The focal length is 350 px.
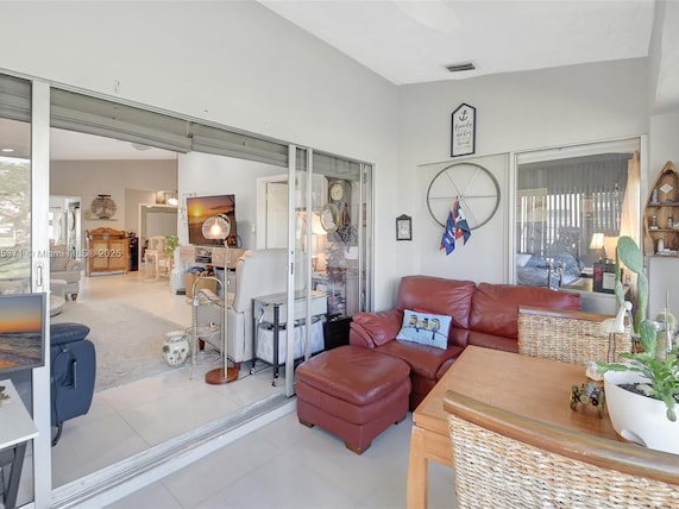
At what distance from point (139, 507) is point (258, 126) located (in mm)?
2351

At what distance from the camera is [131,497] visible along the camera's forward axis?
1.84 meters

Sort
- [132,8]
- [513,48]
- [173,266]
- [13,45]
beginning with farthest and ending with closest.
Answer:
[173,266]
[513,48]
[132,8]
[13,45]

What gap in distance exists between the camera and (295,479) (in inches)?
76.3

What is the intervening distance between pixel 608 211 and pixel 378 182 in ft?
6.72

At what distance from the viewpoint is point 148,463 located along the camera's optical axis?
2.00 metres

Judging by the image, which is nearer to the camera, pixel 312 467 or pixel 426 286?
pixel 312 467

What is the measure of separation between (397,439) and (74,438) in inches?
81.6

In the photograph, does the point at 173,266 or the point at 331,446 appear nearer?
the point at 331,446

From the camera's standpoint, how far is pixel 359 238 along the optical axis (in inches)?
145

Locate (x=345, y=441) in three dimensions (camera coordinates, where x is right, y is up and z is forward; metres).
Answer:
(0.04, -1.20, 2.21)

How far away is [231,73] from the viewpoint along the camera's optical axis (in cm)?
234

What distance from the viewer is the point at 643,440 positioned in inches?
34.2

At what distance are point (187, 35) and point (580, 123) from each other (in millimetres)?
3029

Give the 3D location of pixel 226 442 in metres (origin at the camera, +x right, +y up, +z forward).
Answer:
(-0.74, -1.23, 2.29)

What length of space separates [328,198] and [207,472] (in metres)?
2.32

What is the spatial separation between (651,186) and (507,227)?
3.57ft

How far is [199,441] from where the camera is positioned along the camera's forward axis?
2200mm

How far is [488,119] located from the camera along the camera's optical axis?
130 inches

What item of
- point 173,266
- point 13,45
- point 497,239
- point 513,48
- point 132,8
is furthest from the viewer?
point 173,266

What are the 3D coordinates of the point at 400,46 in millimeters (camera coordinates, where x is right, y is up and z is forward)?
(515, 1749, 2900)

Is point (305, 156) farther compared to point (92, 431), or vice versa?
point (305, 156)

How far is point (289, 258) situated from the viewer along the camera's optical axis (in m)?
2.84
